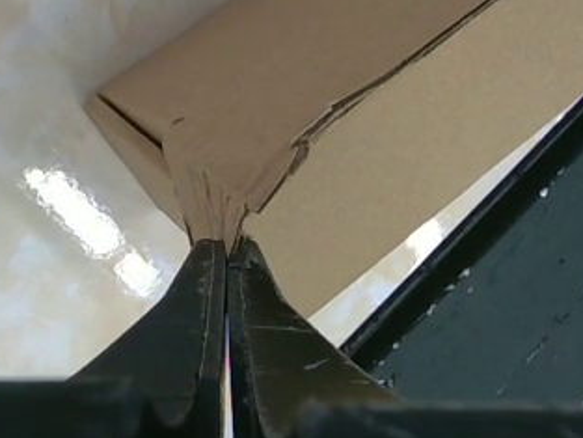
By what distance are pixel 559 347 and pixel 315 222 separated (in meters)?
0.243

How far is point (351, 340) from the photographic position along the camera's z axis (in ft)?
1.074

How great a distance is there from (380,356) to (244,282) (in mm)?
226

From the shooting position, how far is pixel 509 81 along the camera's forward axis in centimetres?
19.2

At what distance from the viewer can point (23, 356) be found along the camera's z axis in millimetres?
257

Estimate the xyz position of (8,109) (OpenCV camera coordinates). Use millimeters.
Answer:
(-93, -36, 230)

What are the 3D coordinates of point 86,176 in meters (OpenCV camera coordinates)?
(-0.072, -0.015, 0.249)

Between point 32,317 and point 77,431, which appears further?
point 32,317

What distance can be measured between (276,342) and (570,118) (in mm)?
298

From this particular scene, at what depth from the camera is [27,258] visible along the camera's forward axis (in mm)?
247

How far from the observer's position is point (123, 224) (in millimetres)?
260

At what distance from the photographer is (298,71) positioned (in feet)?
0.561

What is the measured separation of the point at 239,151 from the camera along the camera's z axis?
0.149 meters

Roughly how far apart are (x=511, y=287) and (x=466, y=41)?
7.88 inches

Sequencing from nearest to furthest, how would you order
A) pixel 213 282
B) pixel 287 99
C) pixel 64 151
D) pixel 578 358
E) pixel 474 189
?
1. pixel 213 282
2. pixel 287 99
3. pixel 64 151
4. pixel 474 189
5. pixel 578 358

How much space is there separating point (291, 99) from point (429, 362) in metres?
0.216

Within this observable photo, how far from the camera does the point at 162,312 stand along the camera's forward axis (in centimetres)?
10.4

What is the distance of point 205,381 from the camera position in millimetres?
81

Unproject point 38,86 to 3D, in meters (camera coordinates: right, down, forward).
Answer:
(-0.084, -0.044, 0.233)

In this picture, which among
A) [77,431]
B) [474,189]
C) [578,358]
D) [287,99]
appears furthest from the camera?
[578,358]

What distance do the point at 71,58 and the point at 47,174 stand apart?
40 mm

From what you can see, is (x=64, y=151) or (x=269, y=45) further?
(x=64, y=151)

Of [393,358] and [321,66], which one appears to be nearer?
[321,66]
